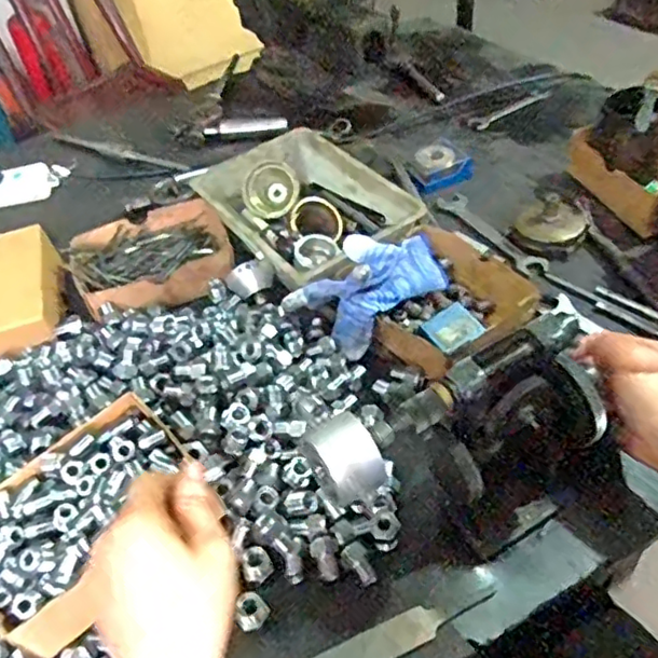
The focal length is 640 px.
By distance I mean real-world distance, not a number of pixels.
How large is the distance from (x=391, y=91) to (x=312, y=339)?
22.14 inches

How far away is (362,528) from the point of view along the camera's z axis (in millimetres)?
488

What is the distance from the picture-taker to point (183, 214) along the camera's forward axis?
0.789m

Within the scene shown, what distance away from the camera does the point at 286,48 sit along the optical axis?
40.93 inches

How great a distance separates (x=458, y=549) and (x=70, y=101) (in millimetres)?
1863

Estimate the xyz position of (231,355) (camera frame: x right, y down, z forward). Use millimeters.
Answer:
(-91, 25, 604)

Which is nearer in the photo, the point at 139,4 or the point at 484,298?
the point at 484,298

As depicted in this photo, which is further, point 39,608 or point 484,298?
point 484,298

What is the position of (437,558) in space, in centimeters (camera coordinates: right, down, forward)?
(8.1, 17.1, 48.0)

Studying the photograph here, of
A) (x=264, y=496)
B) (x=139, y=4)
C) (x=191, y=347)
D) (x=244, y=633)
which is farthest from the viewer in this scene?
(x=139, y=4)

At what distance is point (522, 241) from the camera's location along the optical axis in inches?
28.96

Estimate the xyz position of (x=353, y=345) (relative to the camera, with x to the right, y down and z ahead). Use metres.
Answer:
(0.024, 0.016, 0.628)

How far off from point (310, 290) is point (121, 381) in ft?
0.652

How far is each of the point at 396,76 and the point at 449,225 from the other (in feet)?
1.270

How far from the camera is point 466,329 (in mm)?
615

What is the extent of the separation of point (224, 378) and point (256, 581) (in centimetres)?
17.9

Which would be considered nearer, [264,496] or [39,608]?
[39,608]

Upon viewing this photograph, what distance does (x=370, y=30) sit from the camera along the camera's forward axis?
1013mm

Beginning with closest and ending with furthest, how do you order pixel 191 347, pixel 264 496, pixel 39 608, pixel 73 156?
pixel 39 608 < pixel 264 496 < pixel 191 347 < pixel 73 156

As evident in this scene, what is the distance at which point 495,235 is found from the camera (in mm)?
751

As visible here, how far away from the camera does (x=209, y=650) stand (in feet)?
0.980

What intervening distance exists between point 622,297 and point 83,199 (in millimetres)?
723

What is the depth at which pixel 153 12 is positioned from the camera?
2.019 metres
